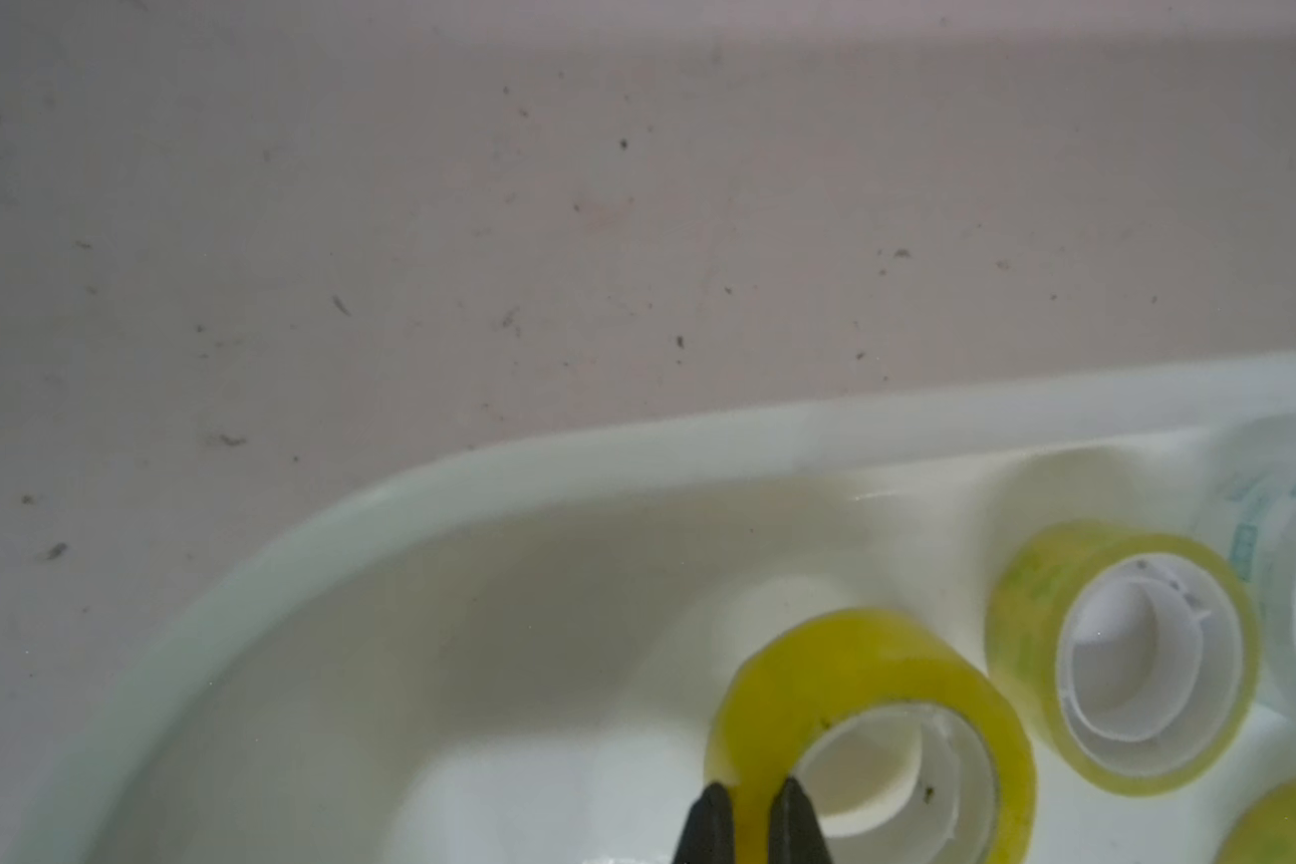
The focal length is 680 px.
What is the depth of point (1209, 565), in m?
0.115
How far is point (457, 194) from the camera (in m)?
0.110
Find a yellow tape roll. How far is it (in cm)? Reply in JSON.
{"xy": [856, 708], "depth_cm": 9.1}
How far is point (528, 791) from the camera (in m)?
0.116
